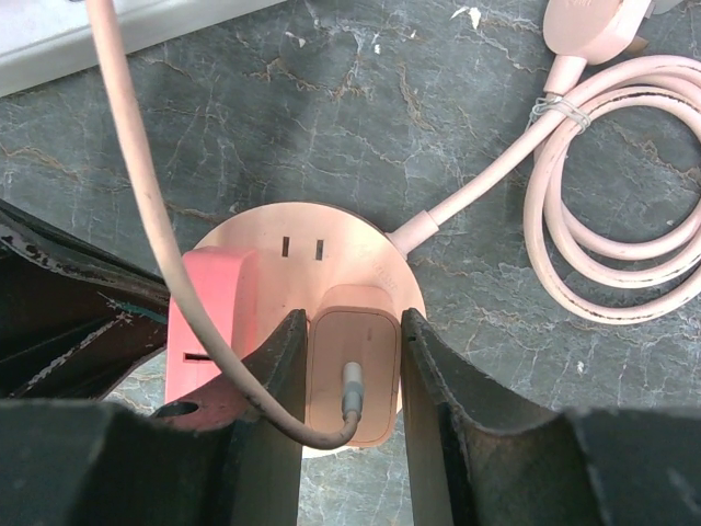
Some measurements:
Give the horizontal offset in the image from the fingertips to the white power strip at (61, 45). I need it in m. Left by 0.106 m.
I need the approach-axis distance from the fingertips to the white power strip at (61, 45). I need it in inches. 3.4 in.
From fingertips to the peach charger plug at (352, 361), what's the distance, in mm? 17 mm.
